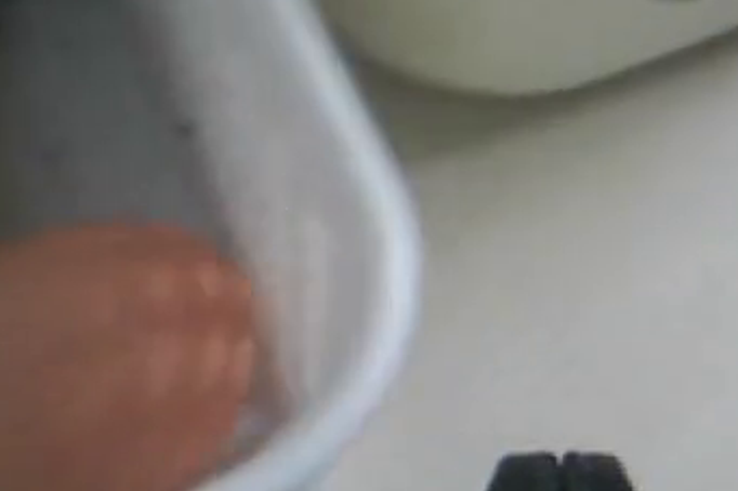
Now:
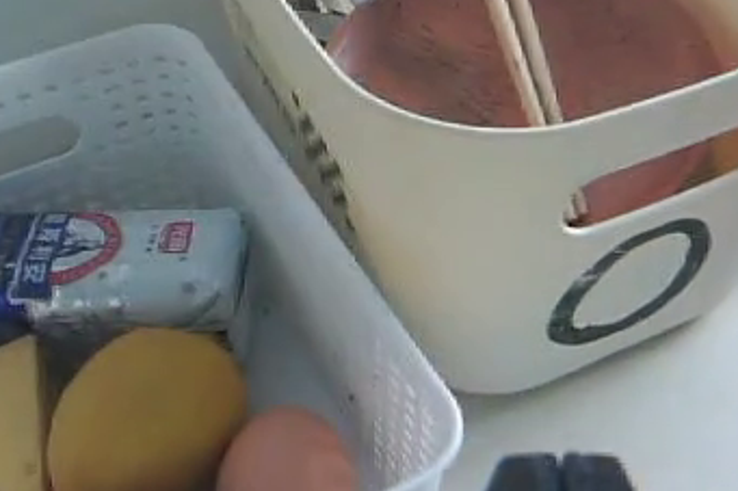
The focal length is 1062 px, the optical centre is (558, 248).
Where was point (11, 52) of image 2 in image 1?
out of view
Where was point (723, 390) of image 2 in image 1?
out of view
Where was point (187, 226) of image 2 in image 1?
out of view
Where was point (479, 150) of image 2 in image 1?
out of view
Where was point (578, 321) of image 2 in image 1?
out of view
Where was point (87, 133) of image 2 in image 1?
out of view
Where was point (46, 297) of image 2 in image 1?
out of view
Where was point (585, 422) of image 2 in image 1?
[680, 155]
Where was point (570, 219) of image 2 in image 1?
out of view
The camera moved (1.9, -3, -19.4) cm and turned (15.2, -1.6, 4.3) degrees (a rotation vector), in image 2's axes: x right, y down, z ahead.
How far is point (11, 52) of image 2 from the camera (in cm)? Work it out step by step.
Match in image 1: out of view, so can't triangulate
Estimated depth ≈ 42.2 cm
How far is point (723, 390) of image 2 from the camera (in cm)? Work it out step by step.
Match in image 1: out of view, so can't triangulate
Estimated depth ≈ 40.3 cm
